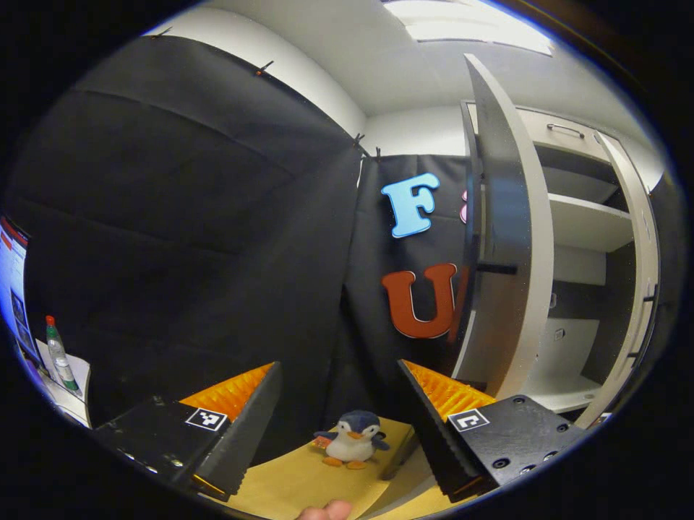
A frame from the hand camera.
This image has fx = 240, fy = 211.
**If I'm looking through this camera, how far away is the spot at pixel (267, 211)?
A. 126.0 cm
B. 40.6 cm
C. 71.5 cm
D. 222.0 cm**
C. 71.5 cm

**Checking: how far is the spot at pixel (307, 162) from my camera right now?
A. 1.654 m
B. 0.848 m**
B. 0.848 m

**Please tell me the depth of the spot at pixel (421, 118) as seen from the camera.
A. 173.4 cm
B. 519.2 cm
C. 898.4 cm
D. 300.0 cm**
A. 173.4 cm

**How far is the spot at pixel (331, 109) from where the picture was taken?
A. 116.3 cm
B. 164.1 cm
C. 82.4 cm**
B. 164.1 cm

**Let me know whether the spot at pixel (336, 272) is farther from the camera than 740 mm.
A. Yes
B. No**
A. Yes

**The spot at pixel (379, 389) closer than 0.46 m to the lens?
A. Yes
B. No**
B. No

